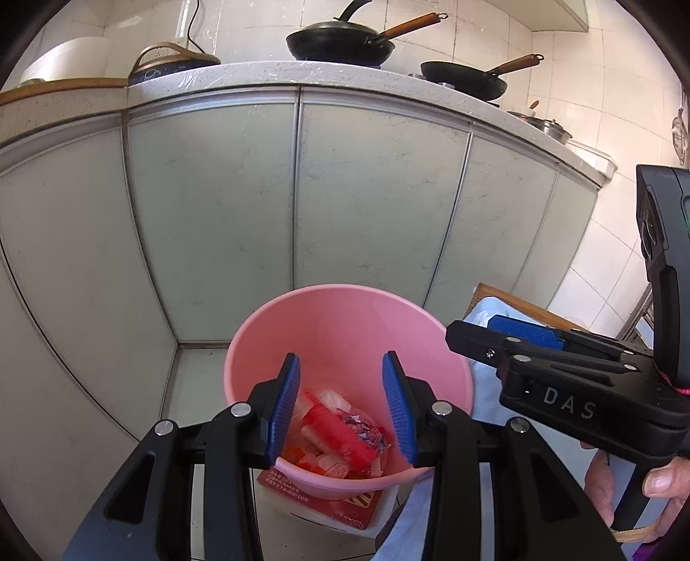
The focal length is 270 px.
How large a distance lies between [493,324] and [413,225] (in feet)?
1.677

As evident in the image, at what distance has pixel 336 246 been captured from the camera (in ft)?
2.068

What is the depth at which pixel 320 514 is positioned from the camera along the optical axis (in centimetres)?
29.2

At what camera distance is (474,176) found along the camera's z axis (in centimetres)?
57.0

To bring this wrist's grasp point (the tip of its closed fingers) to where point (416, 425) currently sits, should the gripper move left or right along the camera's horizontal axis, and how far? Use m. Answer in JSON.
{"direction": "right", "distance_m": 0.023}

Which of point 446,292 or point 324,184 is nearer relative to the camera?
point 324,184

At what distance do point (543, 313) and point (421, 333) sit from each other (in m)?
0.218

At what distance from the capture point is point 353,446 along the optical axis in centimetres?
29.0

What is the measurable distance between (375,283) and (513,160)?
21.00 inches

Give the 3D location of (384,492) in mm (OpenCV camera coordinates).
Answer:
(63, 306, 322)

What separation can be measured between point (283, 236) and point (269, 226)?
41mm

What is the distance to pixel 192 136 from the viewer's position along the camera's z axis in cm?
39.9

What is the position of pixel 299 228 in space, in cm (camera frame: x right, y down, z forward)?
(-9.8, -14.7, 58.3)

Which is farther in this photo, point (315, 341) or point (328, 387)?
point (328, 387)

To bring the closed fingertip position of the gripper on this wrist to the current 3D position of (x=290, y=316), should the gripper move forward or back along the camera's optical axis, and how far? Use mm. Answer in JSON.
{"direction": "forward", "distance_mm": 168}

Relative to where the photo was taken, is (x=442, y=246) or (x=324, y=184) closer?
(x=324, y=184)

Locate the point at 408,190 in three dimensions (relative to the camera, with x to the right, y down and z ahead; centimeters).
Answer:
(15.3, -23.8, 57.3)

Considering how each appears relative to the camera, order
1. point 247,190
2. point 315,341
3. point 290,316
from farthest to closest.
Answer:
point 247,190 → point 315,341 → point 290,316

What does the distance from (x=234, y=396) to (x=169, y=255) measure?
523 millimetres

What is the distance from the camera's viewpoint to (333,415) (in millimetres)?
330

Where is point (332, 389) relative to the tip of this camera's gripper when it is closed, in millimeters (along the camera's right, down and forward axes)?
(-16, 115, 266)

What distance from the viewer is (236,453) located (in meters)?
0.058

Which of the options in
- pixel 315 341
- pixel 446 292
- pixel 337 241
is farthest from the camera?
pixel 446 292

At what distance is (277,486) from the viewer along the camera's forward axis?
0.308 meters

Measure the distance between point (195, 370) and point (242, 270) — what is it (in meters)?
0.360

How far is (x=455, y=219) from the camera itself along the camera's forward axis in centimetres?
64.1

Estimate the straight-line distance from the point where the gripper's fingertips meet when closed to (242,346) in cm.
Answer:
14.0
